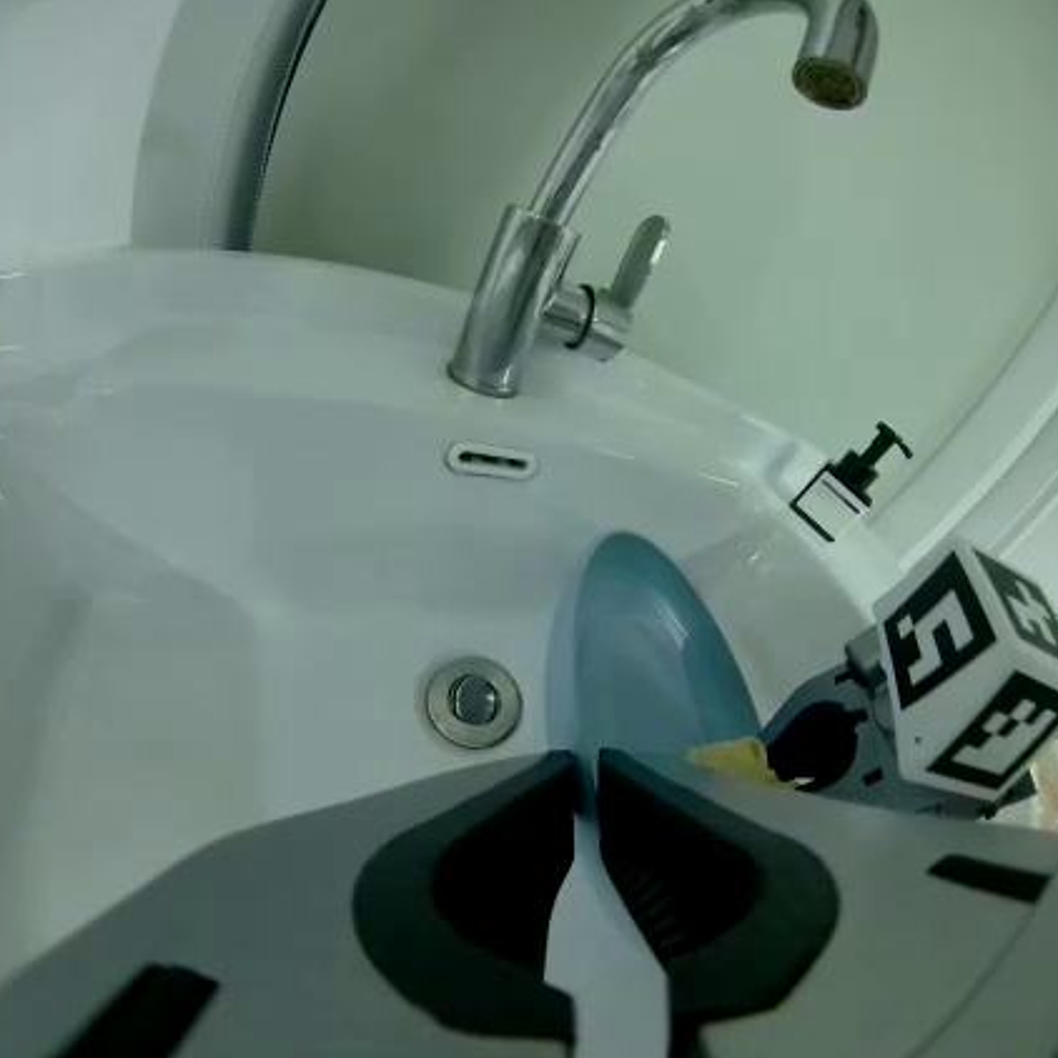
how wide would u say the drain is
About 6.2 cm
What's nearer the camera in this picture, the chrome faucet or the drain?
The chrome faucet
